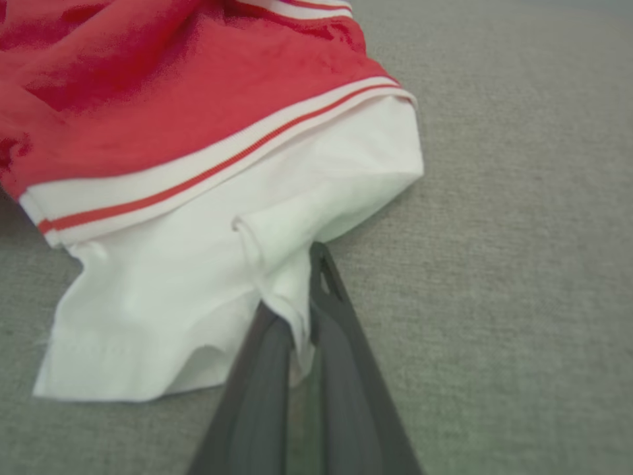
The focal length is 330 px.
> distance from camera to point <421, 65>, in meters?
0.178 meters
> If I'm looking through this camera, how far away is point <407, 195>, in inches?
4.9 inches
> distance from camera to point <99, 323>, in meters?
0.095 meters
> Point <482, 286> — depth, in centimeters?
10.5 centimeters
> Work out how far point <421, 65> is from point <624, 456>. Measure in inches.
7.2 inches
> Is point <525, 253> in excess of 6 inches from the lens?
No
